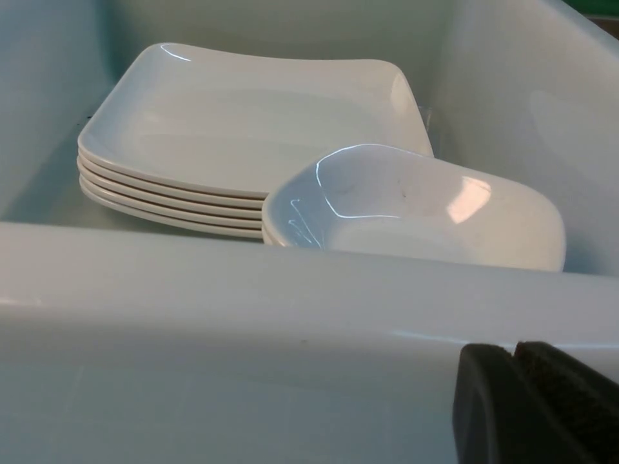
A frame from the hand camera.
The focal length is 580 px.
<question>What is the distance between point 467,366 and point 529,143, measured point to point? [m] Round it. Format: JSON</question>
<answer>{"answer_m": 0.30}</answer>
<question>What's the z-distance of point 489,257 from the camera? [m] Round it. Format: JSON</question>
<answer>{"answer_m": 0.28}</answer>
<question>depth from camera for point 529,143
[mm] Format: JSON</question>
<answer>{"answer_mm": 384}</answer>
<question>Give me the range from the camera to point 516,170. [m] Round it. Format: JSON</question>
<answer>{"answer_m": 0.40}</answer>
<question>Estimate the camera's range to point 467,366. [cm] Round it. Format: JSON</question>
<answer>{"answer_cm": 11}</answer>
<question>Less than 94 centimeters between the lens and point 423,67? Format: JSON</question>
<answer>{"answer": true}</answer>
